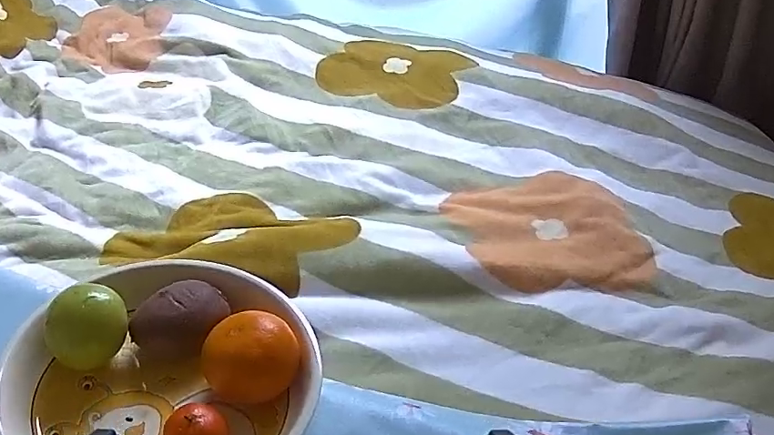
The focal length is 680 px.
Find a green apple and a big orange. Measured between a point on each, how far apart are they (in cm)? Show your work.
Green apple: at (89, 314), depth: about 39.7 cm
Big orange: at (251, 350), depth: about 37.7 cm
Difference in the image plane: about 10.2 cm
Depth difference = 39.7 - 37.7 = 2.0 cm
Distance = sqrt(difference in the image plane^2 + depth difference^2) = sqrt(10.2^2 + 2.0^2) = 10.4 cm
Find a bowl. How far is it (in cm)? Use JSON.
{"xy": [44, 409], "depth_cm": 39.4}
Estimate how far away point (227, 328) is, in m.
0.388
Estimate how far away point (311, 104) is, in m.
1.068
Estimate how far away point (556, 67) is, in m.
1.182
